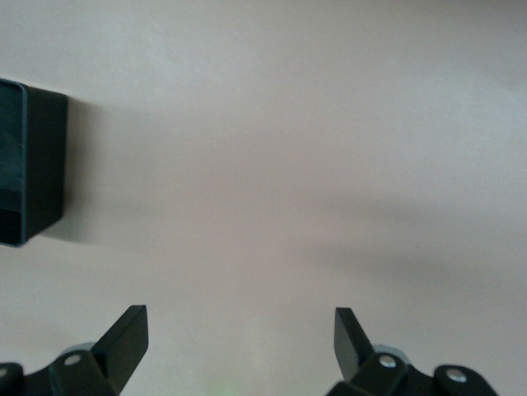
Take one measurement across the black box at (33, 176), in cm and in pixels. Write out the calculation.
Physical span ~ 22.3 cm
Edges: (33, 88), (33, 235)
Span in the image = 235 - 88 = 147 px
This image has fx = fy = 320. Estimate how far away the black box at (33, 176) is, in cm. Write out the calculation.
Distance from the camera = focal length * physical span / span in the image = 320 * 22.3 / 147 = 48.5 cm
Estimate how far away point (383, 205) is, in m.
0.528
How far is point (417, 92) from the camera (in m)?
0.485
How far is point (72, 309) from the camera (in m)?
0.609
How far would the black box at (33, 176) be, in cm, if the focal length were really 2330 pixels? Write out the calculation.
Distance from the camera = focal length * physical span / span in the image = 2330 * 22.3 / 147 = 353.5 cm
